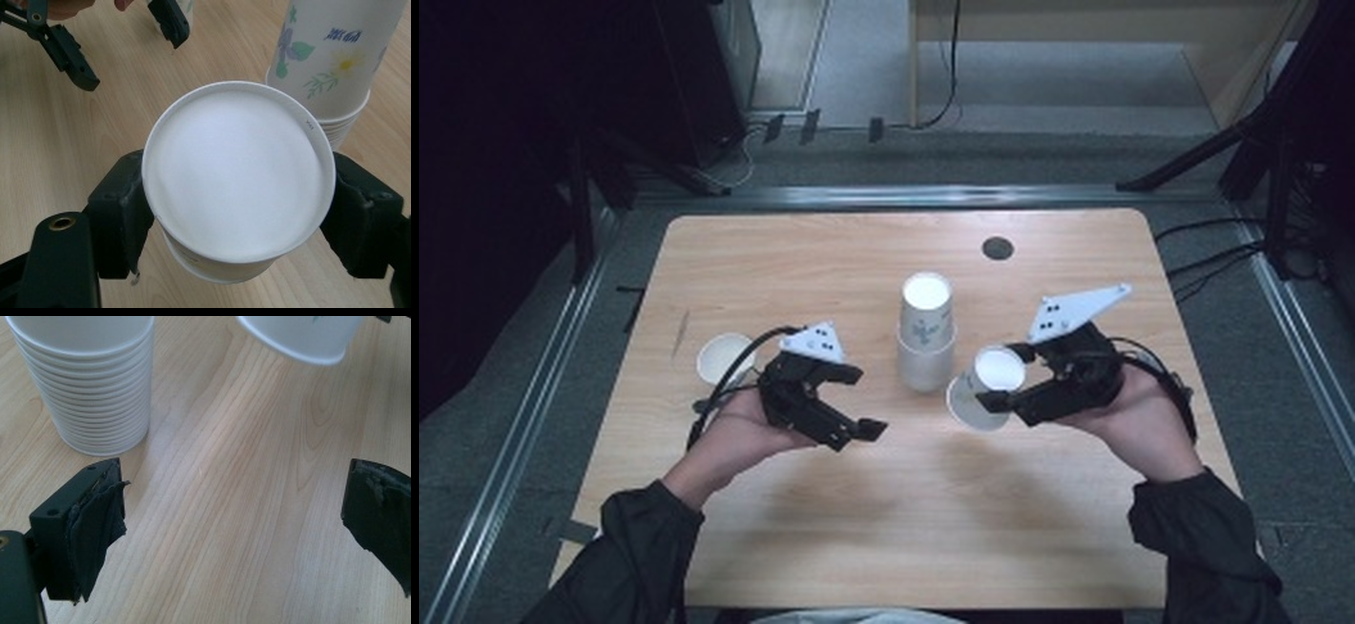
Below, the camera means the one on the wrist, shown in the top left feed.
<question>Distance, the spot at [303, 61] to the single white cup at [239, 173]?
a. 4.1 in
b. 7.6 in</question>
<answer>a</answer>
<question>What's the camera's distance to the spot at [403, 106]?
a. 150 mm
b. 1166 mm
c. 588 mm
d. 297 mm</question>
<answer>d</answer>
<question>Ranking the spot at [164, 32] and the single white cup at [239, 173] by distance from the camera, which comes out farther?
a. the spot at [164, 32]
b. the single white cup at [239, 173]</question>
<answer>a</answer>
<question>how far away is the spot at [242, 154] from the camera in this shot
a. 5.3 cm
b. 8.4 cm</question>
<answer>b</answer>
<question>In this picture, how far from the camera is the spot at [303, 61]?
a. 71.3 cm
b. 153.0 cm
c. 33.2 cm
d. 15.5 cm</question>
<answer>d</answer>
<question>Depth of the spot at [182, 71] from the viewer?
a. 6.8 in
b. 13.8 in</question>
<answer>b</answer>
